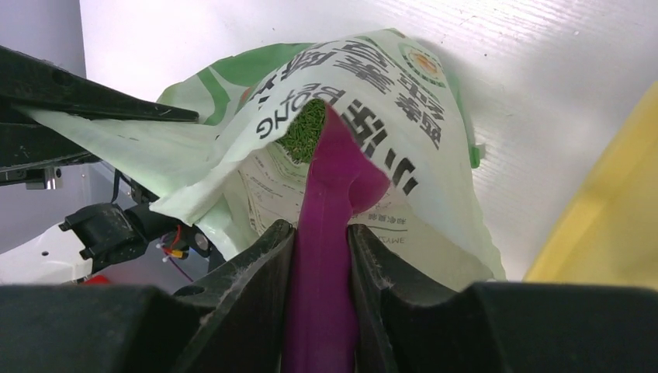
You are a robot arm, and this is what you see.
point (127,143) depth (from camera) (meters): 0.168
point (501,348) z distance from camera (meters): 0.030
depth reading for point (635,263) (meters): 0.151
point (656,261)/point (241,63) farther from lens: point (241,63)
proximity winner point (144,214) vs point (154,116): point (154,116)
